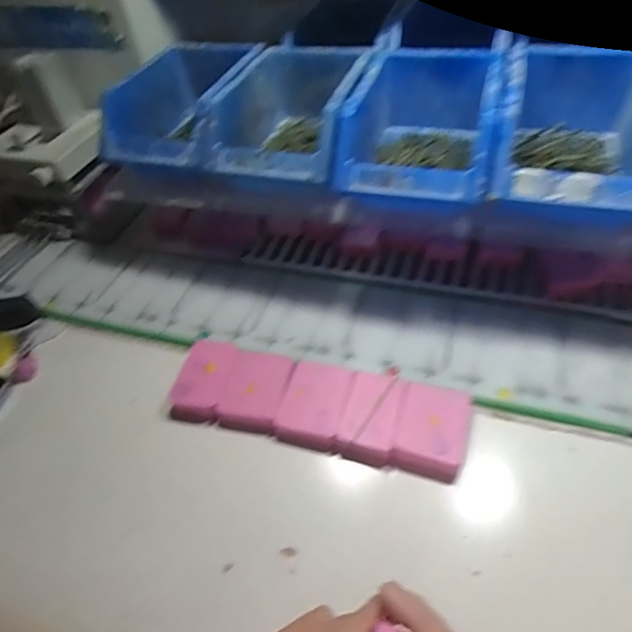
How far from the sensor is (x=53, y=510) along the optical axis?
443 millimetres

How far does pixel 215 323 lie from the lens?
18.89 inches

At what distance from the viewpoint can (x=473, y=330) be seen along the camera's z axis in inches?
17.79

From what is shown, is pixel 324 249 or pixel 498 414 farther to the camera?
pixel 324 249

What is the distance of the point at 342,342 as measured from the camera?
0.456m

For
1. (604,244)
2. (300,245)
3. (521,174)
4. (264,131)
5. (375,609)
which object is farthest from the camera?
(300,245)

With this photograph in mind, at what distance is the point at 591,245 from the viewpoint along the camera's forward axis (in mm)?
438

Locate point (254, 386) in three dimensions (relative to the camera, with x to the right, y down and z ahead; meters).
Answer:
(-0.054, 0.062, 0.417)

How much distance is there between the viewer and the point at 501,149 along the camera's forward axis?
36.5cm

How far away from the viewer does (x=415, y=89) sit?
1.578ft

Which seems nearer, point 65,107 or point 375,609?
point 375,609

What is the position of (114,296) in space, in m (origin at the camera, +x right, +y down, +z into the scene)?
(-0.222, -0.021, 0.522)

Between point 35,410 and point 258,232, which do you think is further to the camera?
point 258,232

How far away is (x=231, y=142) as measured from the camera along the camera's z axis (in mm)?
450

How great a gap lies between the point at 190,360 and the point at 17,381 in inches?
6.83

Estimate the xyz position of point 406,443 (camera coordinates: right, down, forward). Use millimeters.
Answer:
(71, 99, 371)

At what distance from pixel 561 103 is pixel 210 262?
1.303 feet

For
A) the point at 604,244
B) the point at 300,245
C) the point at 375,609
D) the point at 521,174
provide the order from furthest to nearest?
the point at 300,245 > the point at 604,244 > the point at 521,174 > the point at 375,609

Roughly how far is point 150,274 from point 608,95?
49.8 cm

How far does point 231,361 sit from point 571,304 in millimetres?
336

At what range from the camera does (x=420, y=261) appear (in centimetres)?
53.2

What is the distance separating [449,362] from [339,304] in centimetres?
12.6

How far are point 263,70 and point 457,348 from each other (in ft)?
1.113
